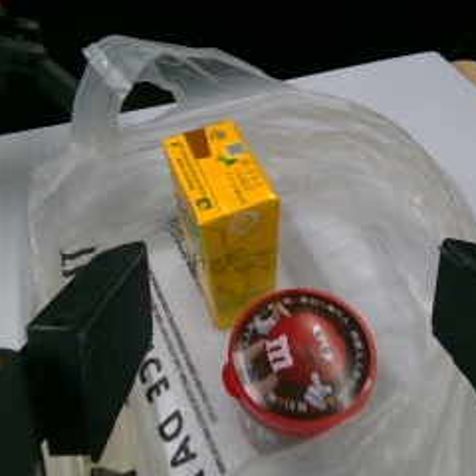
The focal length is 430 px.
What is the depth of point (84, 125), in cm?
26.8
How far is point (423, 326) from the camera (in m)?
0.272
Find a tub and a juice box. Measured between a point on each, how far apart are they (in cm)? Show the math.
Tub: at (300, 361), depth ≈ 18.1 cm
Juice box: at (225, 217), depth ≈ 19.4 cm
Difference across the image ≈ 7.0 cm
Depth difference = 19.4 - 18.1 = 1.3 cm
Total distance = sqrt(difference across the image^2 + depth difference^2) = sqrt(7.0^2 + 1.3^2) = 7.1 cm
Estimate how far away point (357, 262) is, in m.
0.303
